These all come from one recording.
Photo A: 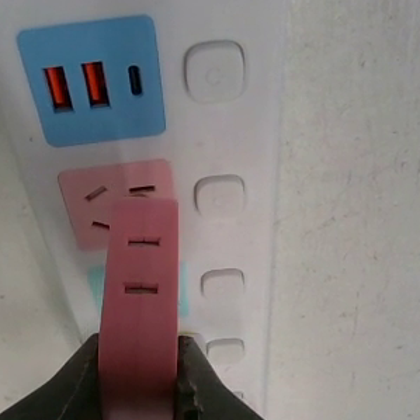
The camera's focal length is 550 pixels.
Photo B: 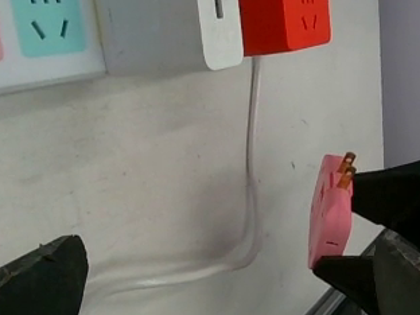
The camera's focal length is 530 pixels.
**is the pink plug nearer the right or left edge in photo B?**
right

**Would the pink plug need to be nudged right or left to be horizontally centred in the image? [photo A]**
right

